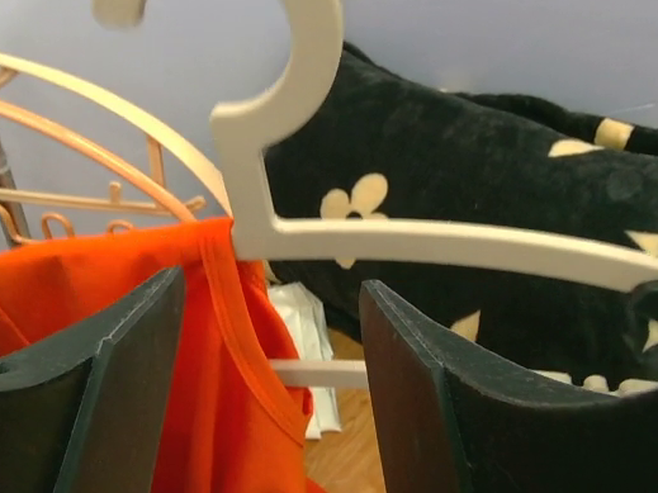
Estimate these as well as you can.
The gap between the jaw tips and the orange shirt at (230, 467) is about 148 mm.
